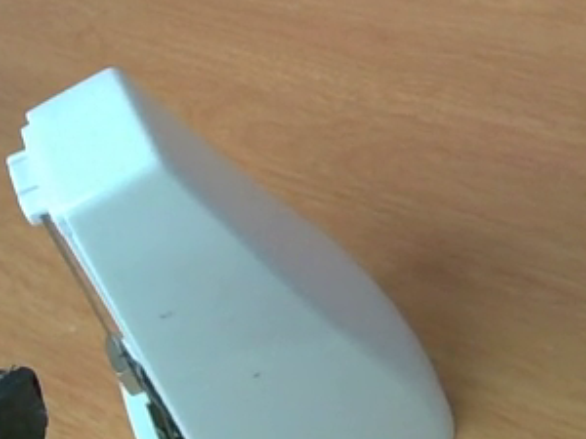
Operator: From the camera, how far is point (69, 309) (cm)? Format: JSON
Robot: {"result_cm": 40.1}
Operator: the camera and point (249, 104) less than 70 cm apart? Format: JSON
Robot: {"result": true}
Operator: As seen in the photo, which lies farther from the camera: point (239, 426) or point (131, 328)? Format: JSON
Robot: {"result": "point (239, 426)"}
